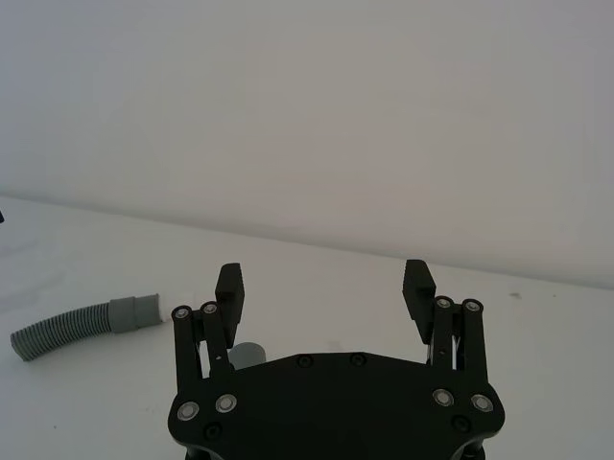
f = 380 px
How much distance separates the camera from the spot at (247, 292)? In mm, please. 338
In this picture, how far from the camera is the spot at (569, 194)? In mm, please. 337
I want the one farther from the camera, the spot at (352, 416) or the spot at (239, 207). spot at (239, 207)
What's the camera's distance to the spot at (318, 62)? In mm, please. 339
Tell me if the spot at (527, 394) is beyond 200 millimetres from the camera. yes
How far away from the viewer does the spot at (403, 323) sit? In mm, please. 316
